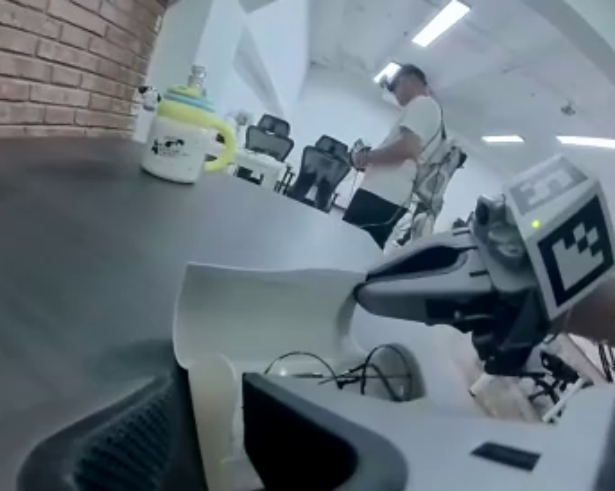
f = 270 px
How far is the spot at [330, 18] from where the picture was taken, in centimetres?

362.4 cm

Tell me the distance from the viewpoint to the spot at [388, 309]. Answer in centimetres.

21.5 cm

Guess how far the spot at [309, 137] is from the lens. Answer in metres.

5.101 m

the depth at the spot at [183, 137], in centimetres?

41.0 cm

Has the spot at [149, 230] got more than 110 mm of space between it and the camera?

yes

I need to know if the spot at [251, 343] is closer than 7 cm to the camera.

no

